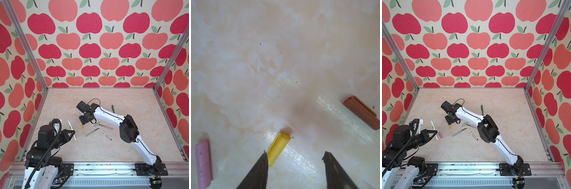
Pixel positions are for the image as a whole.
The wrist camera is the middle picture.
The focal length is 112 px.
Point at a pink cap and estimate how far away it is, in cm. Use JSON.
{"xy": [202, 164], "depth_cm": 14.1}
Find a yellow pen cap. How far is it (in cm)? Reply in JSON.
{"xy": [278, 148], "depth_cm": 12.8}
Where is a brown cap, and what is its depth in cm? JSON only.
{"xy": [363, 112], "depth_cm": 11.6}
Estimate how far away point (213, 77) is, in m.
0.138
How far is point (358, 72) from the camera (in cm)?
12.0
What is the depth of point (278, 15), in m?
0.123
